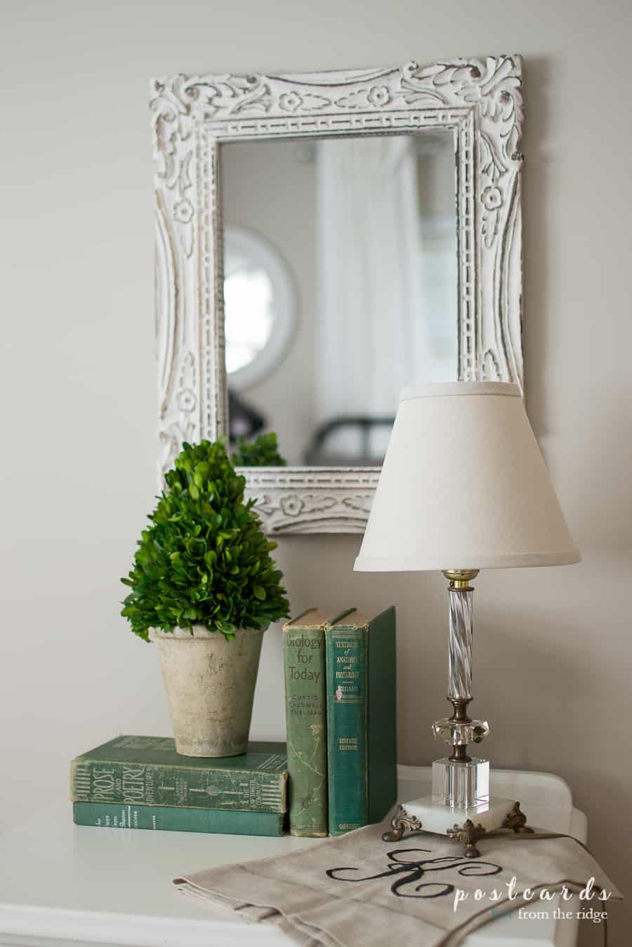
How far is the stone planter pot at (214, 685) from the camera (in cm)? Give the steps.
Opposite edges: (203, 628), (203, 758)
Actual span ≈ 17.5 cm
Apparent span = 758 - 628 = 130 px
Focal length ≈ 930 px
Distance from the camera = focal length × actual span / apparent span = 930 × 17.5 / 130 = 125.2 cm
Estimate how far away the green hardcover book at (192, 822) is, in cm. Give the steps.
Opposite edges: (73, 814), (284, 824)
Actual span ≈ 27.3 cm
Apparent span = √((284 - 73)² + (824 - 814)²) = 211 px
Distance from the camera = focal length × actual span / apparent span = 930 × 27.3 / 211 = 120.3 cm
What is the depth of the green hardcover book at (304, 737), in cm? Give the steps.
Opposite edges: (304, 614), (307, 837)
Actual span ≈ 28.1 cm
Apparent span = √((307 - 304)² + (837 - 614)²) = 223 px
Distance from the camera = focal length × actual span / apparent span = 930 × 28.1 / 223 = 117.2 cm
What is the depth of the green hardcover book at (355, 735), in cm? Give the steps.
Opposite edges: (358, 612), (357, 829)
Actual span ≈ 26.9 cm
Apparent span = √((358 - 357)² + (829 - 612)²) = 217 px
Distance from the camera = focal length × actual span / apparent span = 930 × 26.9 / 217 = 115.3 cm
